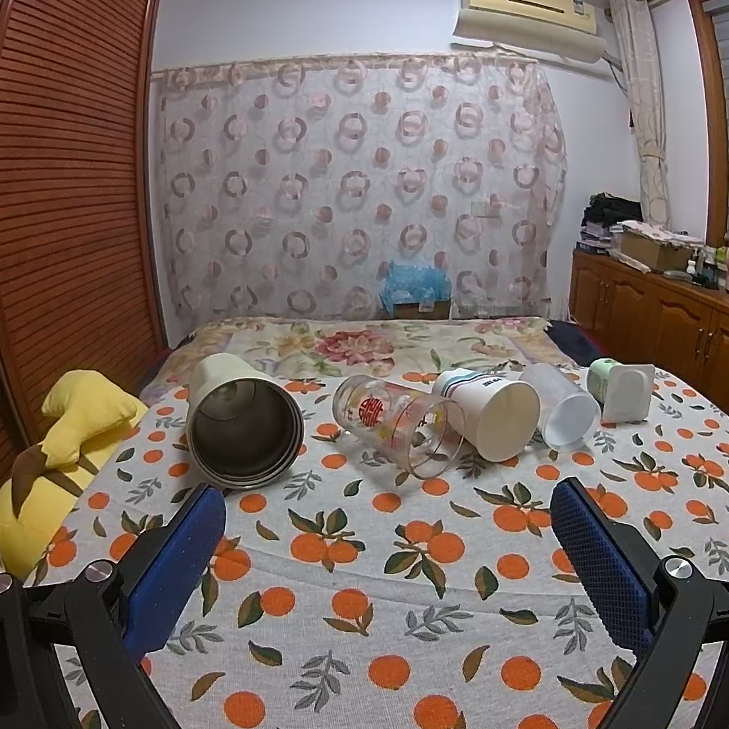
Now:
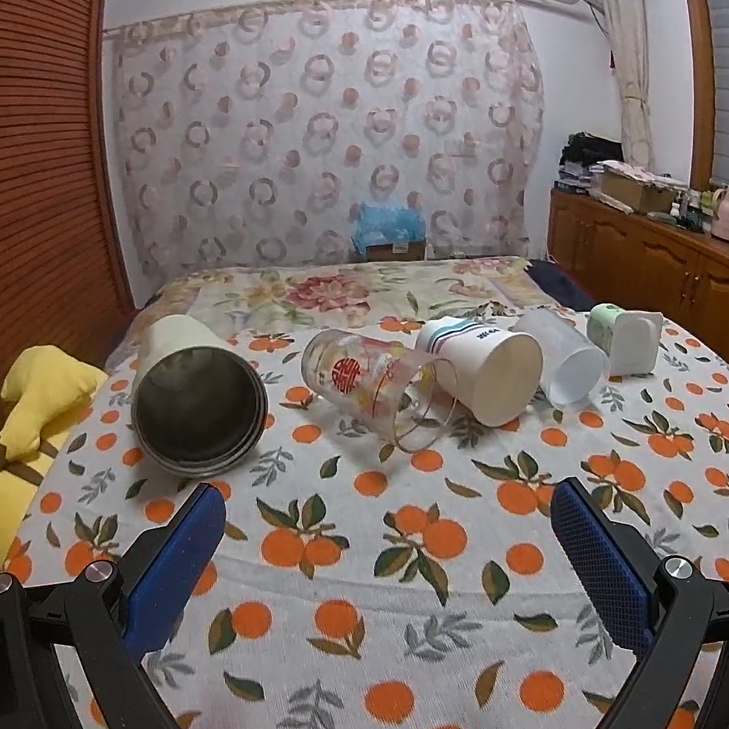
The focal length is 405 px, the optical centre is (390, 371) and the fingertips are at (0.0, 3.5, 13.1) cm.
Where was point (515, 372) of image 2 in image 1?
[515, 416]
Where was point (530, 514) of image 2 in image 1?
[521, 532]
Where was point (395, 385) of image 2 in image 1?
[411, 423]
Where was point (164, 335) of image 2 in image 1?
[216, 367]
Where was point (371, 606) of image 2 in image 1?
[380, 595]
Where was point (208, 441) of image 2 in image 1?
[249, 461]
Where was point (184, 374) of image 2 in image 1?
[227, 405]
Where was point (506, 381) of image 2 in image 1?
[507, 423]
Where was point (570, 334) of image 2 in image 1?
[566, 385]
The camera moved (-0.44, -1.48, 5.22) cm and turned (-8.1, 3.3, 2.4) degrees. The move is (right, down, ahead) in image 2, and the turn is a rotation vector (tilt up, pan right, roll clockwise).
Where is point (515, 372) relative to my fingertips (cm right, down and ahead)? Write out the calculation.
Match in image 1: (515, 416)
Lens distortion: small
Without the rotation = (515, 416) rotated by (8.1, -3.3, -2.4) degrees = (490, 354)
Parallax in x = 490 - 515 = -25 px
Pixels from centre = 490 - 390 = 100 px
Depth = (focal length * move right - pixels from centre * move ahead) / parallax = (405 * (-0.44) - 100 * 5.22) / (-25) = (-178.2 - 522) / (-25) = -700.2 / (-25) = 28.0 cm
Right of the camera: about 8.9 cm
Down from the camera: about 0.1 cm
From the fingertips = (right, down, depth) - fingertips = (8.9, 0.1, 28.0) - (0.0, 3.5, 13.1) = (8.9, -3.4, 14.9) cm
Is that point where the fingertips would close? no
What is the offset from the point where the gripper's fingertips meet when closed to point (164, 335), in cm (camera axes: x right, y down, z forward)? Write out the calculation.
Match in image 1: (216, 367)
Lens distortion: too large to triangulate
Depth by eye: about 25.3 cm
Right of the camera: about -15.9 cm
Down from the camera: about -2.5 cm
From the fingertips = (right, down, depth) - fingertips = (-15.9, -2.5, 25.3) - (0.0, 3.5, 13.1) = (-15.9, -6.0, 12.2) cm
Is that point where the fingertips would close? no
